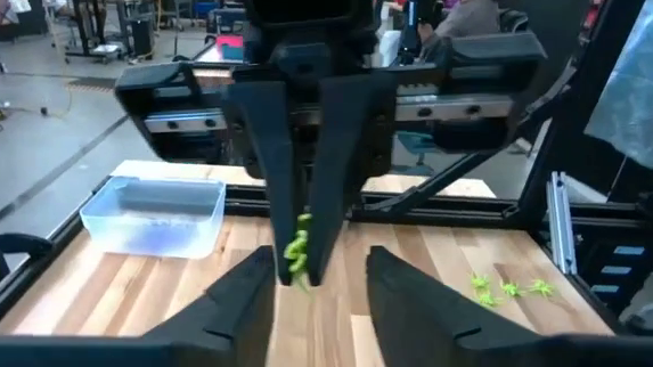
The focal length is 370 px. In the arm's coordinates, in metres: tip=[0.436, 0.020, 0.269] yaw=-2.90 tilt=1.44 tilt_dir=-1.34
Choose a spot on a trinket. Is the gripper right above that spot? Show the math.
Trinket: at (300, 235)
Going straight down, the gripper lands: below the picture
Gap right in the picture ≈ -0.006 m
Gap up in the picture ≈ 0.026 m
Picture right, in the arm's axes = (cos(yaw), sin(yaw)) = (cos(-2.90), sin(-2.90)) = (-0.971, -0.239)
Picture up, in the arm's axes = (-sin(yaw), cos(yaw)) = (0.239, -0.971)
Move = gap right × picture right + gap up × picture up = -0.006 × (-0.971, -0.239) + 0.026 × (0.239, -0.971) = (0.012, -0.024) m
Target = tip + move = (0.436, 0.020) + (0.012, -0.024) = (0.448, -0.004) m
Length of the move = √(0.012² + (-0.024)²) = 0.027 m
Lined up (within 0.02 m)? 0.027 ≥ 0.02, so no
